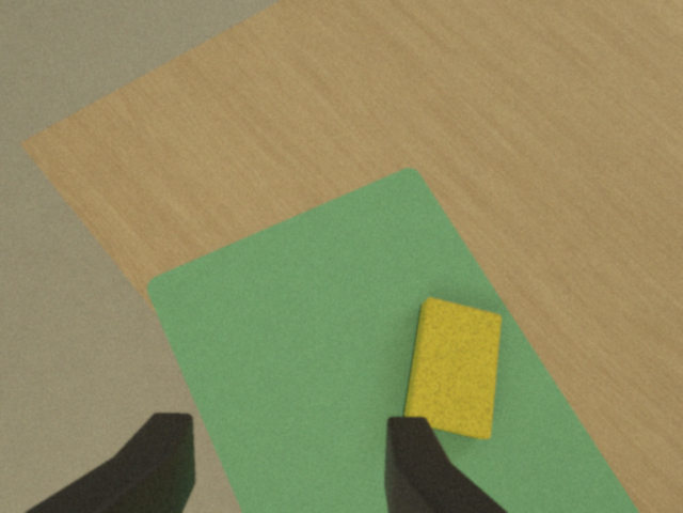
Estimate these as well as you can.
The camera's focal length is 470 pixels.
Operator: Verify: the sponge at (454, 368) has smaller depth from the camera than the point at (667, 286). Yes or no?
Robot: yes
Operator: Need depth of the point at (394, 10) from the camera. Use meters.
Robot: The point at (394, 10) sits about 0.592 m away.
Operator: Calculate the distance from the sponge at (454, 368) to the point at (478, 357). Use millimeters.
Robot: It's about 25 mm.
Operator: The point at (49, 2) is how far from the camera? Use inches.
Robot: 61.7 in from the camera.
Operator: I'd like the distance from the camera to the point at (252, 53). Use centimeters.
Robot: 54.1 cm from the camera.
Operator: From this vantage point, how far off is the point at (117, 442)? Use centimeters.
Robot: The camera is 114.0 cm from the point at (117, 442).
